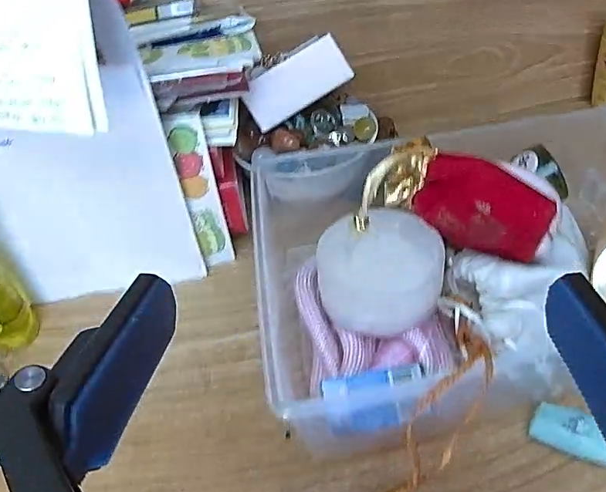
(1) Check which of the spot at pixel <391, 344> and the spot at pixel <502, 373> is farther from the camera. Answer in JSON.
Solution: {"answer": "spot at pixel <391, 344>"}
(2) Given the spot at pixel <328, 170> and the spot at pixel <143, 456>, return the one farther from the camera. Answer in JSON.
Solution: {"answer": "spot at pixel <328, 170>"}
(3) distance from camera to the spot at pixel <489, 224>? (in millimeters) Answer in JSON.
Solution: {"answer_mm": 203}
